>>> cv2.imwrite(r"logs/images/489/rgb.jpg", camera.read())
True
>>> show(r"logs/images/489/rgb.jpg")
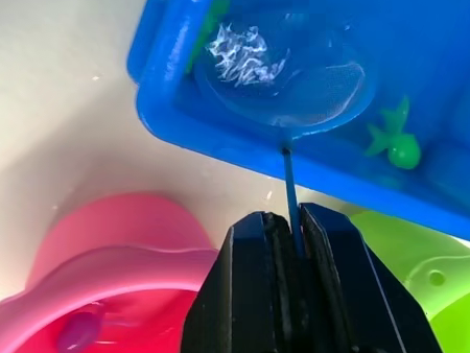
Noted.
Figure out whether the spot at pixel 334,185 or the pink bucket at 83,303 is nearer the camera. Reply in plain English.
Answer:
Between the pink bucket at 83,303 and the spot at pixel 334,185, the one closer to the camera is the pink bucket at 83,303.
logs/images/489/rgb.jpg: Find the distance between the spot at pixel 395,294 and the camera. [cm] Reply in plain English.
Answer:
Relative to the camera, the spot at pixel 395,294 sits at a depth of 6.2 centimeters.
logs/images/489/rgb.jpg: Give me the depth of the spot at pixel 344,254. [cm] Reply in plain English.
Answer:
The camera is separated from the spot at pixel 344,254 by 6.7 centimeters.
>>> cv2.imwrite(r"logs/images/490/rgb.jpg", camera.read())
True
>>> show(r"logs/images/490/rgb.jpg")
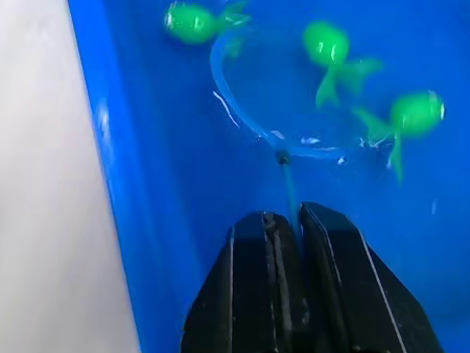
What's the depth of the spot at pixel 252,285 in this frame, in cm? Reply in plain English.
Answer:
The distance from the camera to the spot at pixel 252,285 is 6.5 centimeters.
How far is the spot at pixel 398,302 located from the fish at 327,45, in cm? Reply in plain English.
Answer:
Measured point to point, the spot at pixel 398,302 and the fish at 327,45 are 12.0 centimeters apart.
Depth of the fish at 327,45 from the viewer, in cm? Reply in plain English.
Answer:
From the look of it, the fish at 327,45 is 15.7 centimeters from the camera.
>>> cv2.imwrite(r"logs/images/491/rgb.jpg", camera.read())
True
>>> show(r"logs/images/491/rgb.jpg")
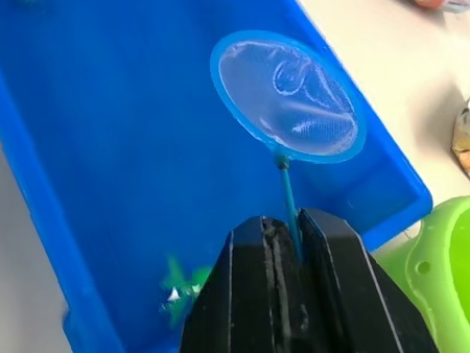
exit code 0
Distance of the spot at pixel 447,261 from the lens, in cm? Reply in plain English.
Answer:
The spot at pixel 447,261 appears at a camera distance of 19.3 centimeters.
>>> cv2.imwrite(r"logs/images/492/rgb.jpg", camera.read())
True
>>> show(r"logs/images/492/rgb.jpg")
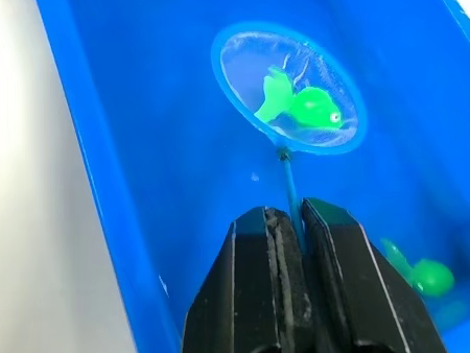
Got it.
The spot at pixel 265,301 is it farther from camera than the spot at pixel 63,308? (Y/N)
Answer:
N
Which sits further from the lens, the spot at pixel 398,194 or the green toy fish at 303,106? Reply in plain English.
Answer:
Of the green toy fish at 303,106 and the spot at pixel 398,194, the more remote from the camera is the spot at pixel 398,194.
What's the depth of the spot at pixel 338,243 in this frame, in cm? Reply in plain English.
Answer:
From the look of it, the spot at pixel 338,243 is 6.9 centimeters from the camera.
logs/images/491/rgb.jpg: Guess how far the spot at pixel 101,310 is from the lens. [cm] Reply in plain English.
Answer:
From the lens, the spot at pixel 101,310 is about 13.4 centimeters away.
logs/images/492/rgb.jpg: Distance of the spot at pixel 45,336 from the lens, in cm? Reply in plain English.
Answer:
The range from the camera to the spot at pixel 45,336 is 16.0 centimeters.
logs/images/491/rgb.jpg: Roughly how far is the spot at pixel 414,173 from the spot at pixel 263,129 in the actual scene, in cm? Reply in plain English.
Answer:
The real-world distance between the spot at pixel 414,173 and the spot at pixel 263,129 is approximately 10.4 centimeters.
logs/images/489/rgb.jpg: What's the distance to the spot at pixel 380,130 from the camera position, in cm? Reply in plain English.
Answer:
In camera coordinates, the spot at pixel 380,130 has a depth of 21.7 centimeters.
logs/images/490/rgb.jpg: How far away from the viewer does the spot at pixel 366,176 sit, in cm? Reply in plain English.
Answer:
The depth at the spot at pixel 366,176 is 15.4 centimeters.
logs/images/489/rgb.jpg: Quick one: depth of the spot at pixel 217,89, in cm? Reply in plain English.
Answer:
The spot at pixel 217,89 lies at roughly 16.7 centimeters from the camera.
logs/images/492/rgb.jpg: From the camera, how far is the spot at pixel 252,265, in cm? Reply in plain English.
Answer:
Seen from the camera, the spot at pixel 252,265 lies at a depth of 6.6 centimeters.
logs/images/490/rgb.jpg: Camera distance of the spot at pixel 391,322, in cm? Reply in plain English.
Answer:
Looking through the camera, the spot at pixel 391,322 is about 5.8 centimeters away.
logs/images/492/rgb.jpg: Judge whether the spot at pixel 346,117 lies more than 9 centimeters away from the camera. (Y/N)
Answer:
Y
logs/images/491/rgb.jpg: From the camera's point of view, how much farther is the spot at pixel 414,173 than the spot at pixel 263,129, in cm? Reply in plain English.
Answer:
The depth of the spot at pixel 414,173 exceeds that of the spot at pixel 263,129 by 5.2 centimeters.
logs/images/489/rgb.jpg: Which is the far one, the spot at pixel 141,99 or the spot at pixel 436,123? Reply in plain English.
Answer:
Between the spot at pixel 141,99 and the spot at pixel 436,123, the object deeper in the scene is the spot at pixel 436,123.
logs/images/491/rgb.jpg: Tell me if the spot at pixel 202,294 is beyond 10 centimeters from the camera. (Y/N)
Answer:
N
